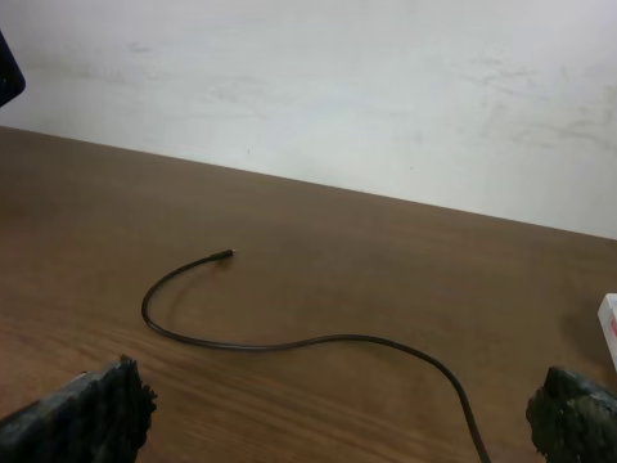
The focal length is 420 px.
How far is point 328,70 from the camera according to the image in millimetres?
588

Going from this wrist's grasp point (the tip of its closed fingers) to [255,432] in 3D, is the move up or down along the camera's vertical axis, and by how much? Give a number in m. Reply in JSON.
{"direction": "down", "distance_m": 0.099}

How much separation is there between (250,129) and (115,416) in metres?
0.622

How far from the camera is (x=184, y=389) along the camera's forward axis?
31.2cm

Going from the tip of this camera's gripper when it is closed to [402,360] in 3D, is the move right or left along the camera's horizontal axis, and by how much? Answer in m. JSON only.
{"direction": "right", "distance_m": 0.070}

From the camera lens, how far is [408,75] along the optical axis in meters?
0.552

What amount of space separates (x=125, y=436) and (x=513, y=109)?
0.566 m

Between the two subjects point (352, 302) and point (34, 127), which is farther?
point (34, 127)

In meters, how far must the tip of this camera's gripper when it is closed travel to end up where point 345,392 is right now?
0.232

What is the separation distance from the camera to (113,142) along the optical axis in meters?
0.783

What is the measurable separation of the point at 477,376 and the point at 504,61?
392 mm

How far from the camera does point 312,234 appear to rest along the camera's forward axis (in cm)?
52.2

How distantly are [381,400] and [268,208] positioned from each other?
0.340 m

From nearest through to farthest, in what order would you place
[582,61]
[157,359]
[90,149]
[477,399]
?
1. [477,399]
2. [157,359]
3. [582,61]
4. [90,149]

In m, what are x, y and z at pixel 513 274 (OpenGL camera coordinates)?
(0.235, -0.049, -0.458)

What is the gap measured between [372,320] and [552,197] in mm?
349

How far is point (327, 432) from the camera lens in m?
0.280

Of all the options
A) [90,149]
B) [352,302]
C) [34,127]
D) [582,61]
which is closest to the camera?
[352,302]

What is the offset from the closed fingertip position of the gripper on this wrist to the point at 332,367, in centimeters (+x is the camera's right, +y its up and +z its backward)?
(1.1, -7.3, -23.8)

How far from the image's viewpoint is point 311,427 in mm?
284

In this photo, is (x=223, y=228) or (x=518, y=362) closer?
(x=518, y=362)

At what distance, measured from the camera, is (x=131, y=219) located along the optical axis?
21.43 inches

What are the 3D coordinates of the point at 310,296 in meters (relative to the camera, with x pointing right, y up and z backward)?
(0.003, -0.064, -0.412)

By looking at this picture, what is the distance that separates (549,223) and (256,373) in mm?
467

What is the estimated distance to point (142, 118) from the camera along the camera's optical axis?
2.427ft

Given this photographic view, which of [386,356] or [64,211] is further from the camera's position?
[64,211]

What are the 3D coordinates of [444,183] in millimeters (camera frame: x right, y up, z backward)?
(199, 71, -596)
